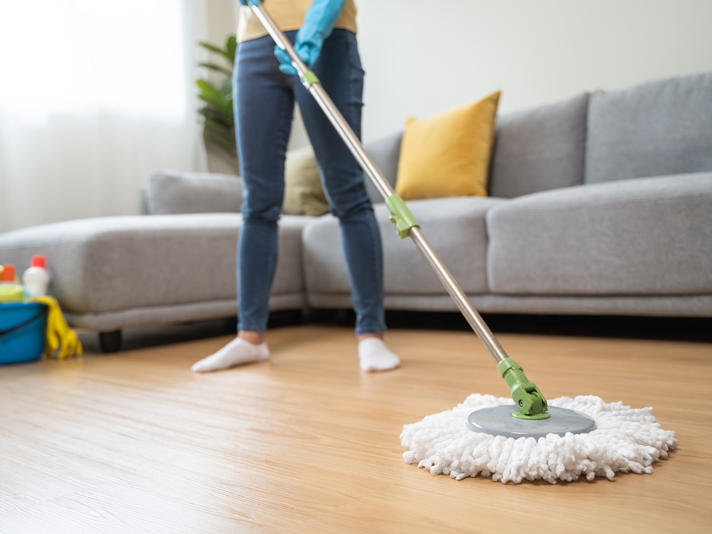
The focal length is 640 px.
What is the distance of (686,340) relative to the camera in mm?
1679

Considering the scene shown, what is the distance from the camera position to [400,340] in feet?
6.33

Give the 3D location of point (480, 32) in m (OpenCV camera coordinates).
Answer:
(0.57, -1.07, 2.93)

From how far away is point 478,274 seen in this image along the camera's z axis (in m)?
1.96

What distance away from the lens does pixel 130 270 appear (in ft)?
6.30

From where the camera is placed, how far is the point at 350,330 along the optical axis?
7.41ft

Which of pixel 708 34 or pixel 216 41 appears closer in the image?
pixel 708 34

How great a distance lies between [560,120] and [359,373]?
1444 mm

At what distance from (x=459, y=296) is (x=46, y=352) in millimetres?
1505

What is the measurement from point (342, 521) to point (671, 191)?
132 centimetres

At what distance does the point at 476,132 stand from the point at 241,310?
1.32 m

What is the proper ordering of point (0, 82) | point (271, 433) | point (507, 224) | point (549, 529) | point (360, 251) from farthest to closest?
point (0, 82)
point (507, 224)
point (360, 251)
point (271, 433)
point (549, 529)

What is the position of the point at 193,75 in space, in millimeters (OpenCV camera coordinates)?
(-920, -1084, 3582)

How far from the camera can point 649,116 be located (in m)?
2.14

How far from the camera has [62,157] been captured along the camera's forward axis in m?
3.03

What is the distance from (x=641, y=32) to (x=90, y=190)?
2542mm

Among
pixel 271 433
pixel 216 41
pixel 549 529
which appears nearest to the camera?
pixel 549 529

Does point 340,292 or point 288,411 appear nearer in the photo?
point 288,411

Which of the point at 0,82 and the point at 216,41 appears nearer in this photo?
the point at 0,82

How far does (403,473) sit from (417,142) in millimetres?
2013

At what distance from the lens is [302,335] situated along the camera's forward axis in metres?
2.16

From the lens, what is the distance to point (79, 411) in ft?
3.84

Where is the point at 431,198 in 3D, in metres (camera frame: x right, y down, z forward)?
(0.30, -0.27, 2.51)
